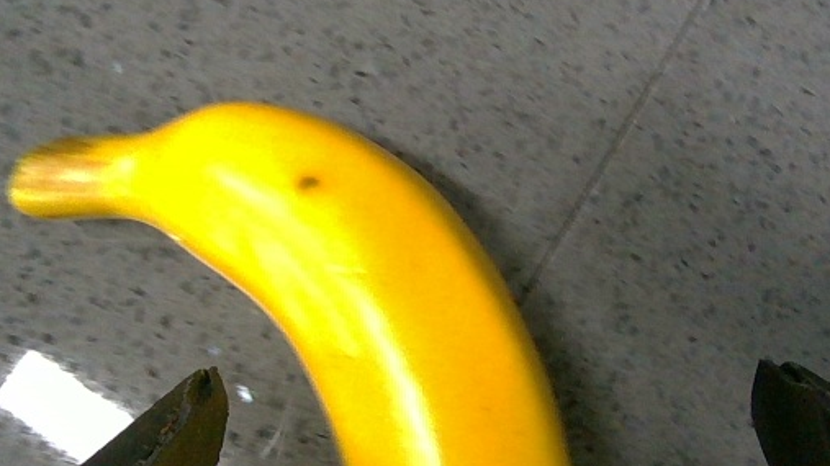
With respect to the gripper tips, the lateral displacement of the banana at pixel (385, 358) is 13 millimetres left.
